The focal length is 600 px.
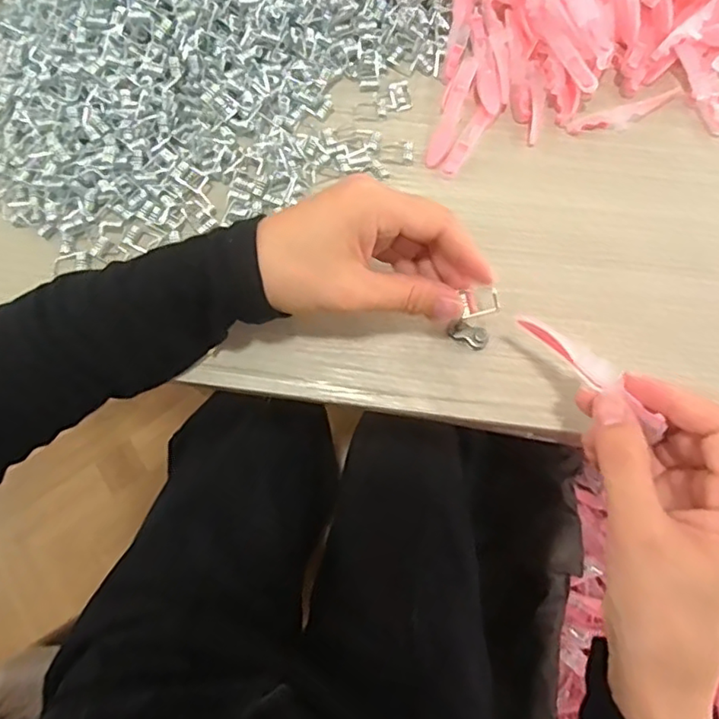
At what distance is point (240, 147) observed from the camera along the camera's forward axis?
0.37 meters

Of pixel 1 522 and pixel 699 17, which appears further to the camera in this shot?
pixel 1 522

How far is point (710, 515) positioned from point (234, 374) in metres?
0.24

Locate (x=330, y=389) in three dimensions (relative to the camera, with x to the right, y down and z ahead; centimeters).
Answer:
(-1.7, 1.5, 35.2)

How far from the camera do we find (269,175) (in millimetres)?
370

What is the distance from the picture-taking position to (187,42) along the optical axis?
36.7 centimetres

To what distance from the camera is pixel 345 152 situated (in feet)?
1.24

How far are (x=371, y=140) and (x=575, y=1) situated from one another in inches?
6.20

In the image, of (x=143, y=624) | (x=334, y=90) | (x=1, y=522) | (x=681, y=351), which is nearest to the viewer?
(x=681, y=351)

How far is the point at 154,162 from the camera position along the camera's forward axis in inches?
14.44

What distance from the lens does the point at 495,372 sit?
1.154 feet

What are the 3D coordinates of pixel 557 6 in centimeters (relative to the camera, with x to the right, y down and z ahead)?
(12.9, -23.1, 36.3)

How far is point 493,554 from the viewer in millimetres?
767

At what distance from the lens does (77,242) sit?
1.192 ft

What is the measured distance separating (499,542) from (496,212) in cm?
50.7

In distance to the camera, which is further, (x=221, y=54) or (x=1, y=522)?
(x=1, y=522)

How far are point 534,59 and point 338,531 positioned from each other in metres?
0.45

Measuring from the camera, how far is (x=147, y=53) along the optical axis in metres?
0.36

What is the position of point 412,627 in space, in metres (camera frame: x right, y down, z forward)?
(0.042, 0.212, 0.526)

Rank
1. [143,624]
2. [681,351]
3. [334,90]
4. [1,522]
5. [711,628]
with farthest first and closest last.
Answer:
1. [1,522]
2. [143,624]
3. [334,90]
4. [681,351]
5. [711,628]

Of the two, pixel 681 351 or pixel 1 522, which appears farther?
pixel 1 522

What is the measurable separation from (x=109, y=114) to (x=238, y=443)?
0.33 meters

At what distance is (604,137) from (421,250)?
0.17 m
